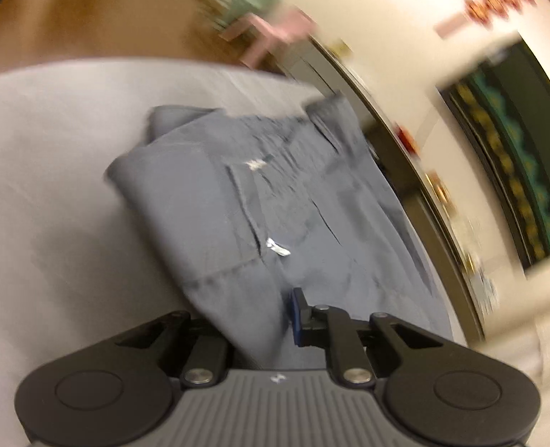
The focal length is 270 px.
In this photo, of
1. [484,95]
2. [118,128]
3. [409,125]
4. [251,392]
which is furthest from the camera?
[409,125]

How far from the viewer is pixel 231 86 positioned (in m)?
0.287

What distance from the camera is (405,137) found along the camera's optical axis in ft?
4.719

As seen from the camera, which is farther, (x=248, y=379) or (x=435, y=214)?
(x=435, y=214)

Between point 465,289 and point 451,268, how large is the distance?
22.1 centimetres

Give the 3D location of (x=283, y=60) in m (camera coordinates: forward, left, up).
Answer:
(1.508, -0.050, 1.078)

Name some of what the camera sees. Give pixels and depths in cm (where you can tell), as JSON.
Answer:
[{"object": "dark panel", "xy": [510, 153]}, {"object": "pale grey bed cover", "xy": [62, 171], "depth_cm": 11.5}, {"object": "pink chair", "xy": [274, 32], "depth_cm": 146.3}]

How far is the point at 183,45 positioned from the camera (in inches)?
48.60

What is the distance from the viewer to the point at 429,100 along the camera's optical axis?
53.12 inches

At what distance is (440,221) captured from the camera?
1.332 meters

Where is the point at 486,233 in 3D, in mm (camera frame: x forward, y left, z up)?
(1394, -1452, -54)

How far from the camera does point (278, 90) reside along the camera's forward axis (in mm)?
376

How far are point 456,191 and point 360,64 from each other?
1.070 m

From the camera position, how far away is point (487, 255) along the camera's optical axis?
1422mm

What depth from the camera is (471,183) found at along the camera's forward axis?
136.9cm

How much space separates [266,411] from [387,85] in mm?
1865

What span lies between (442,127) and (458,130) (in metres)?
0.118

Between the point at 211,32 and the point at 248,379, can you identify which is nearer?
the point at 248,379
